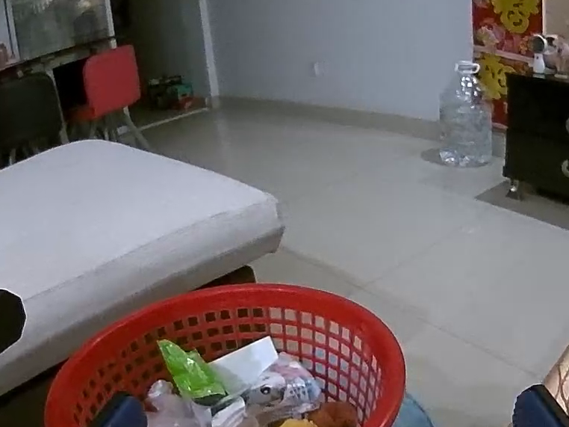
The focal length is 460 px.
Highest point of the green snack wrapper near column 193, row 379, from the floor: 473 millimetres
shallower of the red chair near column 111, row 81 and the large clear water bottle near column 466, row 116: the large clear water bottle
